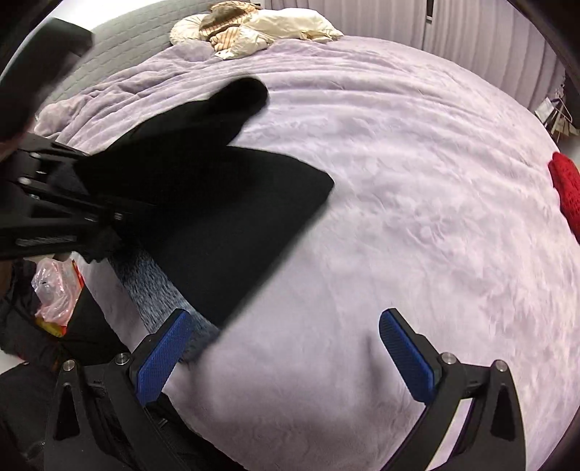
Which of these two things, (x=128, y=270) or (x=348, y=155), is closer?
(x=128, y=270)

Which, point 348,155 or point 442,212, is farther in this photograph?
point 348,155

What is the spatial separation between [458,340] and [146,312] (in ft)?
0.786

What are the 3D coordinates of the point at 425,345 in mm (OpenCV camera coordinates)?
(59, 42, 73)

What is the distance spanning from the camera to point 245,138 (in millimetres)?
270

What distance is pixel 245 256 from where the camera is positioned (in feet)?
0.478

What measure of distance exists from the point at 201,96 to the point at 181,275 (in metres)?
0.446

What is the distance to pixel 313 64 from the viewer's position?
1.390 feet

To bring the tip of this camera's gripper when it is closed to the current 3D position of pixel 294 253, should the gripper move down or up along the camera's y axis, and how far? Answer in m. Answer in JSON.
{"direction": "up", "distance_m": 0.031}

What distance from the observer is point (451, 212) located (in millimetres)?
180

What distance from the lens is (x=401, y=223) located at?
17.9 centimetres

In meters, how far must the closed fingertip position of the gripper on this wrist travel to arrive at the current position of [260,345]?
0.036

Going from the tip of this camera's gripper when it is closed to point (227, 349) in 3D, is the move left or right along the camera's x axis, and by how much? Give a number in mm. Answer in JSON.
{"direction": "left", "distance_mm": 39}

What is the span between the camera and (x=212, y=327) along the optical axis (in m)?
0.134

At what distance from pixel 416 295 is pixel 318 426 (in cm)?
11.7

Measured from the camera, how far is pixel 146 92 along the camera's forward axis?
49.6 centimetres

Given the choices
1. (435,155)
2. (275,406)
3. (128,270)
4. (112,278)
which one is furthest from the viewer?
(435,155)

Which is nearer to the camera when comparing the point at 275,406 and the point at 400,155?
the point at 275,406

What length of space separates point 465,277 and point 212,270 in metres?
0.206

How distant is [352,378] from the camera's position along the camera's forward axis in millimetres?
121

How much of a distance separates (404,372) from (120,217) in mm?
179

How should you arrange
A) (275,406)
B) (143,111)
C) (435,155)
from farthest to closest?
(143,111)
(435,155)
(275,406)

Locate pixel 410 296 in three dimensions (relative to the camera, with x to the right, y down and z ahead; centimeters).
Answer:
(9.5, 3.8, 14.5)

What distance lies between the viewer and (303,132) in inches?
10.34

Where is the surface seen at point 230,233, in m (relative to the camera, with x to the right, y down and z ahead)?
(-0.036, -0.009, 0.148)

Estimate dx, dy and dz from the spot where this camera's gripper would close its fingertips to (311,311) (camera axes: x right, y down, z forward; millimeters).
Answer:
(18, 9, 19)

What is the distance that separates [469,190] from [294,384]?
0.922ft
